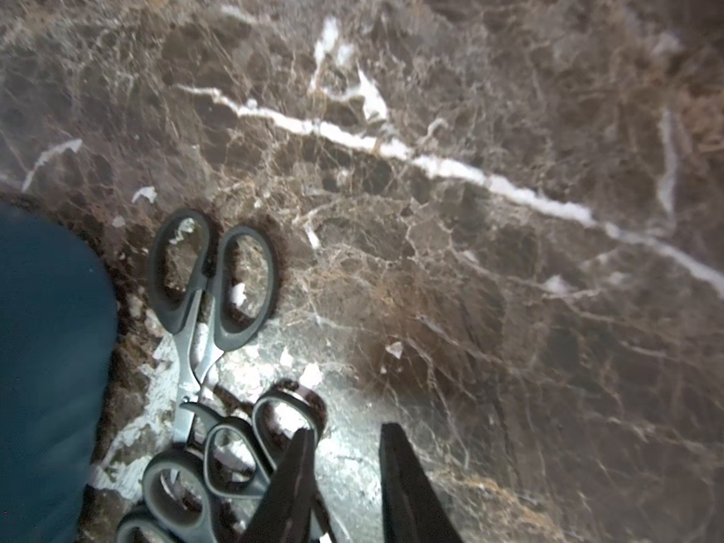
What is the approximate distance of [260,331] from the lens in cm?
12.9

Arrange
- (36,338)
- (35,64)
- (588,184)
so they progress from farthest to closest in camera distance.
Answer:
(35,64) → (588,184) → (36,338)

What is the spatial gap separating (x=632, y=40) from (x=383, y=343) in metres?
0.132

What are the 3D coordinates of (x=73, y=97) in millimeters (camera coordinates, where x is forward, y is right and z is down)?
(134, -137, -77)

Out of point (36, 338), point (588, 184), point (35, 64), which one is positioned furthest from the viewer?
point (35, 64)

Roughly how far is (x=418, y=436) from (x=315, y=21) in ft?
0.529

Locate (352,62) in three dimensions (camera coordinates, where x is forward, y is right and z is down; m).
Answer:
(0.121, -0.004, -0.077)

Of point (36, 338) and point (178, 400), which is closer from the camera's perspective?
point (36, 338)

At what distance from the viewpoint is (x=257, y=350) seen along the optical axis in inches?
5.11

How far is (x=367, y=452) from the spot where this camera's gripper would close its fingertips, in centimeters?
3.8

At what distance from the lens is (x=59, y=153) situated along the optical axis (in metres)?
0.136

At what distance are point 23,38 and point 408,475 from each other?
0.786 feet

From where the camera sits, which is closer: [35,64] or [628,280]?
[628,280]

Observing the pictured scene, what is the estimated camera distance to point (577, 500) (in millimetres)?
119

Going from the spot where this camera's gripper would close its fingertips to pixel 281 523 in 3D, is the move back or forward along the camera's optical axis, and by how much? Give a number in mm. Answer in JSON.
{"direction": "back", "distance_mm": 31}

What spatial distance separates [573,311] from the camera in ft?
0.384

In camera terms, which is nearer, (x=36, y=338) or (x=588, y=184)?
(x=36, y=338)

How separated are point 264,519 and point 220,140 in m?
0.128

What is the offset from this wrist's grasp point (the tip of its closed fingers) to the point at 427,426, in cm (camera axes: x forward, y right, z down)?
(2.8, 3.2, 0.7)

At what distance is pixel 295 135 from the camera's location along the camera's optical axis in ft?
0.408

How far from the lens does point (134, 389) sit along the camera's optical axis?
0.137 meters

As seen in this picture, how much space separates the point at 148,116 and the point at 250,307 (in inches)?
3.68

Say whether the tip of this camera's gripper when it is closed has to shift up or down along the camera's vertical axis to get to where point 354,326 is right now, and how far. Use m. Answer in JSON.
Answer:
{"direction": "up", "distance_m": 0.030}

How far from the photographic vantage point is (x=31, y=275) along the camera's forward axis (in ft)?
0.313

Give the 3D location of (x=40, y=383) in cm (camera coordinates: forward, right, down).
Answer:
(9.6, -11.0, 3.6)

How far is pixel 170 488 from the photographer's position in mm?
136

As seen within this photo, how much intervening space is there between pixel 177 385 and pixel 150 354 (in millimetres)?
19
